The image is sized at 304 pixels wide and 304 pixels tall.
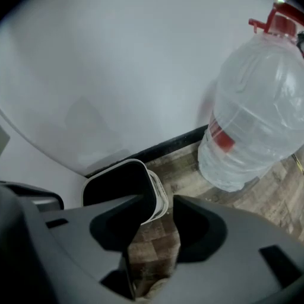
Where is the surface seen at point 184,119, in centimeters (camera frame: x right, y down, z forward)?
(12.9, -12.7, 32.8)

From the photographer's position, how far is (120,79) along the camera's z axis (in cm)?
17.1

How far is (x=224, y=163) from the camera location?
21.9cm

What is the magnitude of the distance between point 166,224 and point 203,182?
0.784 feet

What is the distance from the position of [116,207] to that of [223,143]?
0.852ft

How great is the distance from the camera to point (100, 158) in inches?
14.04

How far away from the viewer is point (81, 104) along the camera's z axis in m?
0.182

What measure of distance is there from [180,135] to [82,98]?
1.237 feet

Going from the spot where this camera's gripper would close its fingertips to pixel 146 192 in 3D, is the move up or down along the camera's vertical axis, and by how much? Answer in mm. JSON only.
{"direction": "down", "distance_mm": 51}

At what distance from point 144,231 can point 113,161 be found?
0.342 meters

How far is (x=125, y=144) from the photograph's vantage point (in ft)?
1.130

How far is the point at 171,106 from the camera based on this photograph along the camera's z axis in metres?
0.268

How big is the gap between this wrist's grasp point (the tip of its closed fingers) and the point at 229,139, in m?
0.213

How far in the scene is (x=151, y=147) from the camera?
40.1cm

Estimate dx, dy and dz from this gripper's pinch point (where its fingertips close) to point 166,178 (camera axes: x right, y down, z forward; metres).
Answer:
(0.071, 0.070, 0.302)

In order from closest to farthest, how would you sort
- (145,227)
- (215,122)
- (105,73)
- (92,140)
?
(105,73), (215,122), (92,140), (145,227)

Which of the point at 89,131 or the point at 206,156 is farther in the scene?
the point at 206,156

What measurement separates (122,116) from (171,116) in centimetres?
17.0

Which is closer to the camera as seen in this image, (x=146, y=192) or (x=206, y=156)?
(x=146, y=192)

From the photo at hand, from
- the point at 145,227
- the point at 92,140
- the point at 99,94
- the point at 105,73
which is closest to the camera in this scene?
the point at 105,73

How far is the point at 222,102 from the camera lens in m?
0.155

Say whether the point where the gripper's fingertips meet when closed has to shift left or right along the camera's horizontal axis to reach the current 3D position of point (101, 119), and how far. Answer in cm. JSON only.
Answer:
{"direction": "left", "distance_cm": 14.4}

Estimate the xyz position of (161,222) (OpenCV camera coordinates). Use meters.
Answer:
(0.039, 0.296, 0.317)

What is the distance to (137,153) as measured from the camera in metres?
0.404

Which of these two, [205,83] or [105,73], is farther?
[205,83]

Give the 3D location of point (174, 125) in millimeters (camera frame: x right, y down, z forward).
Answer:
(87, -104, 338)

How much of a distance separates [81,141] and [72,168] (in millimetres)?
187
